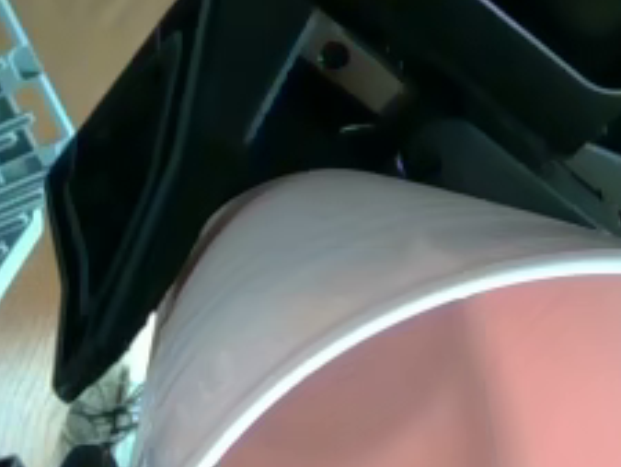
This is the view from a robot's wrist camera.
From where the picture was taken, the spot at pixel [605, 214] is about 19.8 cm away.
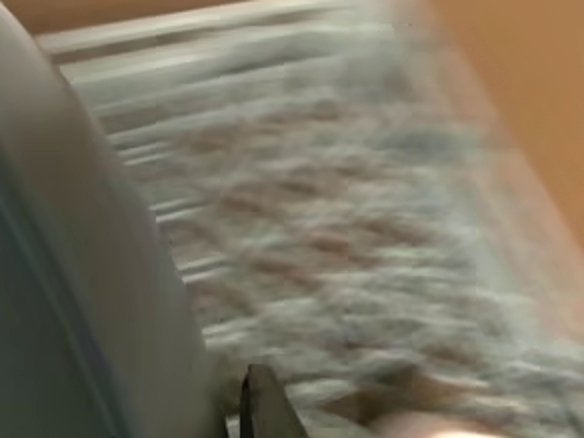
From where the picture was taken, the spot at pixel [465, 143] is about 54.6 cm away.
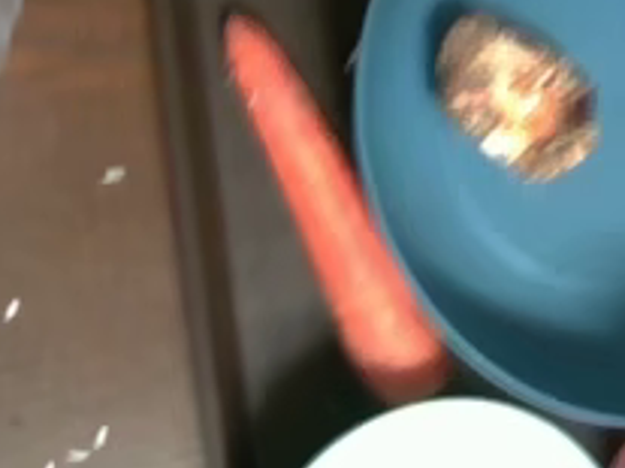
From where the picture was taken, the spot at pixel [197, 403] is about 32.8 cm away.
